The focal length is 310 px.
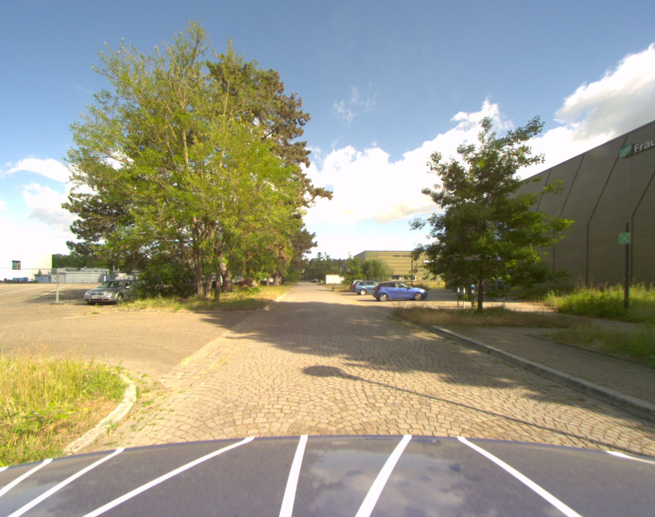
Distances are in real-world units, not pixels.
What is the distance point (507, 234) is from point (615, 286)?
1001cm

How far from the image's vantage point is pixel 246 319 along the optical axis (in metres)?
12.7

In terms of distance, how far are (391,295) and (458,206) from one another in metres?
12.9

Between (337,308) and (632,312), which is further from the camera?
(337,308)

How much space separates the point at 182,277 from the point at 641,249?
25.6m

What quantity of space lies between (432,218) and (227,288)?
60.4 feet

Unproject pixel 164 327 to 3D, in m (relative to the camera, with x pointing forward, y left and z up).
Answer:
(9.88, 5.59, -2.35)

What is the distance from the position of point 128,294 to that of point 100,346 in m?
12.0

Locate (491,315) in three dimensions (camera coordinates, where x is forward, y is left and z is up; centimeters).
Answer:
(1178, -603, -216)

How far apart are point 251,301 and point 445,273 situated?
11086 mm

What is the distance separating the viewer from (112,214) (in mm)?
20311

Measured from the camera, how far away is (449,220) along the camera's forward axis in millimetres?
11826

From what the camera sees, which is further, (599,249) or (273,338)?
(599,249)

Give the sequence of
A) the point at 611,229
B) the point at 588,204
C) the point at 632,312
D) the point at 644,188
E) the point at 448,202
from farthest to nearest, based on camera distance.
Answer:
the point at 588,204, the point at 611,229, the point at 644,188, the point at 632,312, the point at 448,202

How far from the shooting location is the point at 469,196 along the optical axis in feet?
38.3

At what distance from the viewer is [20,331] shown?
8706 mm

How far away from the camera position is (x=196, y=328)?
9804 millimetres

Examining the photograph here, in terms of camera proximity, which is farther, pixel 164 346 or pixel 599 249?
pixel 599 249

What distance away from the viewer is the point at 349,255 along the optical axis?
44.0 m

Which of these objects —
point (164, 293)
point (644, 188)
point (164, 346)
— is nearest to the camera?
point (164, 346)

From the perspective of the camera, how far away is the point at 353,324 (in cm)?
1115

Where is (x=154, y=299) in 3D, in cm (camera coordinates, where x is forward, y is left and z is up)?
(1602, 956, -227)

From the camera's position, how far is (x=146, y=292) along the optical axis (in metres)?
15.9
